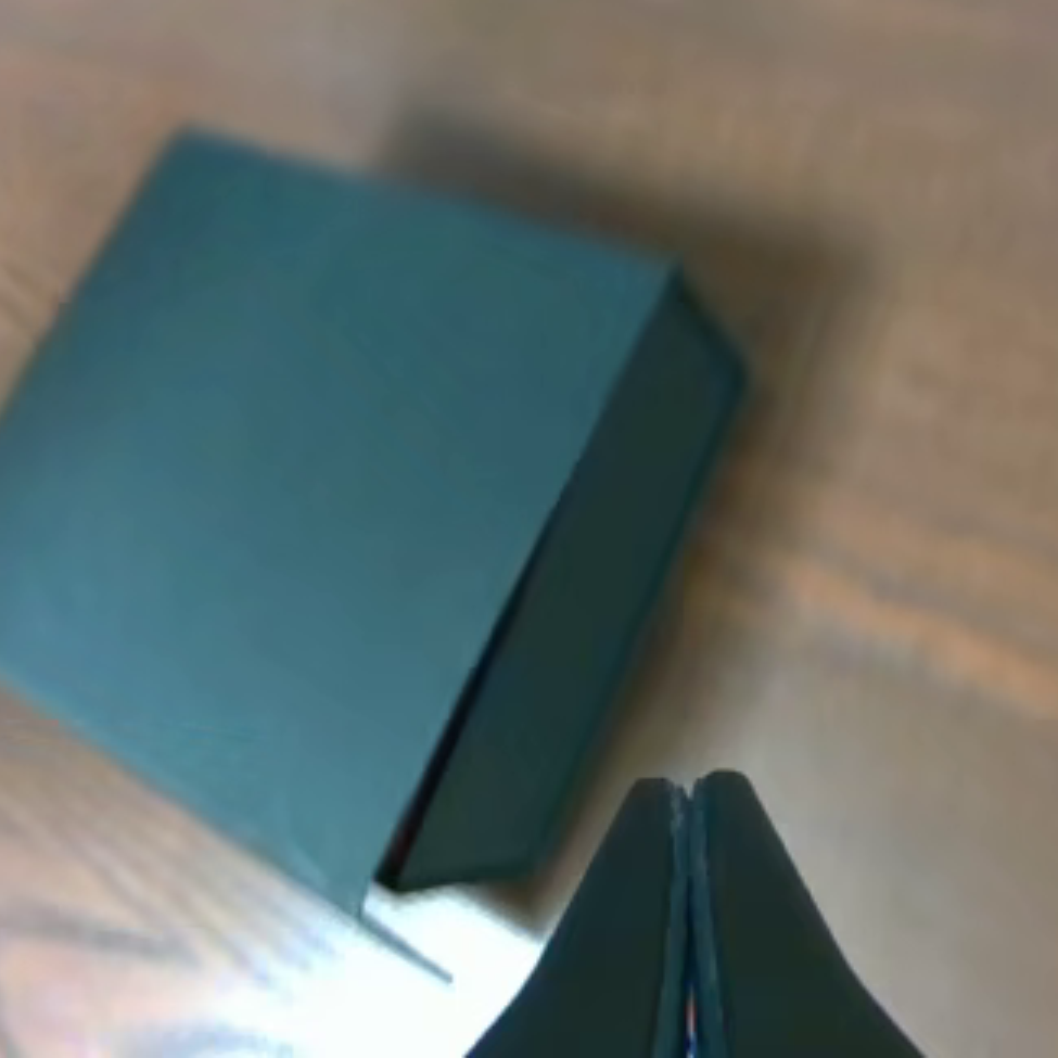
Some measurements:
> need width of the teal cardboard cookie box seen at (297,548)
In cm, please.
Probably around 21.8 cm.
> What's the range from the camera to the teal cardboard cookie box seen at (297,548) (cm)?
The camera is 29.0 cm from the teal cardboard cookie box seen at (297,548).
